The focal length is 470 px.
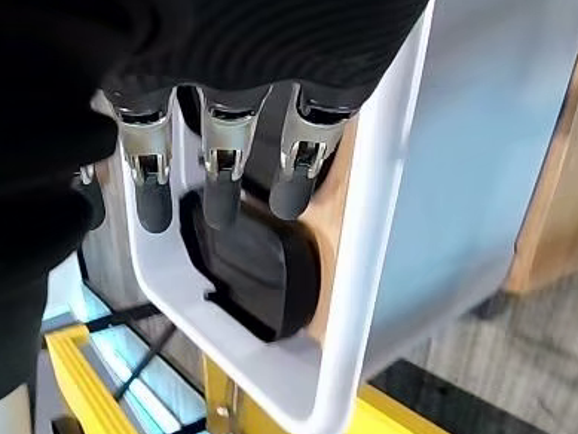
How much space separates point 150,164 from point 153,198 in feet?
0.07

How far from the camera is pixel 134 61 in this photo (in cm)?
6.8

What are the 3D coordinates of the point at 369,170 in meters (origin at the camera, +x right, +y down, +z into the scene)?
(0.038, -0.022, 0.247)

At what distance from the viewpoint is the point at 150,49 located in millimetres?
67

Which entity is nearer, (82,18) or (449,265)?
(82,18)

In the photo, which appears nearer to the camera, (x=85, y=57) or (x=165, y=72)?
(x=85, y=57)

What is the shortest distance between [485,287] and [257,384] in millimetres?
215

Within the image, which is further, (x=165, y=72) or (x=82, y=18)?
(x=165, y=72)

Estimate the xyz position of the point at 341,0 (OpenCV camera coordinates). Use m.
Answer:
(0.007, -0.030, 0.075)

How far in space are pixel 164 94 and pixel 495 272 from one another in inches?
15.36

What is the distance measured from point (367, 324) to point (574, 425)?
0.42 metres

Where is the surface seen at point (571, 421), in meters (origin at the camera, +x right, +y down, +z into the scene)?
(0.310, 0.230, 0.565)

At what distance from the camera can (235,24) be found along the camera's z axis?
72 mm

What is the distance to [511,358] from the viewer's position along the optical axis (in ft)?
2.02

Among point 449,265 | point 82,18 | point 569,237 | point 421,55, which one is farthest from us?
point 569,237

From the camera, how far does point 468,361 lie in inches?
26.05

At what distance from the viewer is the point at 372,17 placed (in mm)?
81

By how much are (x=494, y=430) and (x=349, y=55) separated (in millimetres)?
682

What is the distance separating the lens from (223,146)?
15.9 cm

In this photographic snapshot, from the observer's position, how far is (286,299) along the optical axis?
1.335 ft

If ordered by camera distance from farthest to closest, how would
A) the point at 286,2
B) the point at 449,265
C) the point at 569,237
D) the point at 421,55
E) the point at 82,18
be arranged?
the point at 569,237
the point at 449,265
the point at 421,55
the point at 286,2
the point at 82,18

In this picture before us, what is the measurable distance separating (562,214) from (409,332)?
17.4 cm

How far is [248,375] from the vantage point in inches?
16.86
